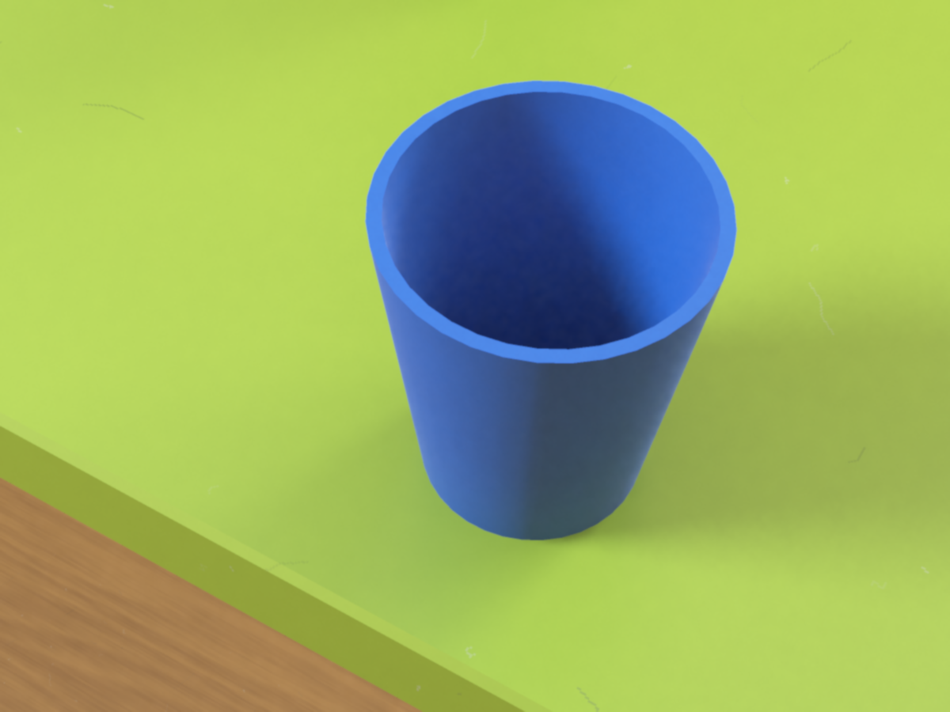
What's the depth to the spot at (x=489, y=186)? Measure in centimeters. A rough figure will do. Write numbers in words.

thirty-eight centimetres

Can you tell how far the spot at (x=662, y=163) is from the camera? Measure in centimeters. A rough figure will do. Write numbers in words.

thirty-seven centimetres

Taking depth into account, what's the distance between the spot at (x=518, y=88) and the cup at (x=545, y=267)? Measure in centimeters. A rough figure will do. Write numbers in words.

five centimetres

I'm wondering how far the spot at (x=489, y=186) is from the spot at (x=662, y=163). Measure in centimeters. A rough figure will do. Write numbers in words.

four centimetres

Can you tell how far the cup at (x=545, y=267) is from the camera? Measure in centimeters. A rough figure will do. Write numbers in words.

forty centimetres

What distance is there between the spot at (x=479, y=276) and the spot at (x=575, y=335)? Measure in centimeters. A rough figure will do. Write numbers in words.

three centimetres

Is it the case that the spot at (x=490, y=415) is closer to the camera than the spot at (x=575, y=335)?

yep

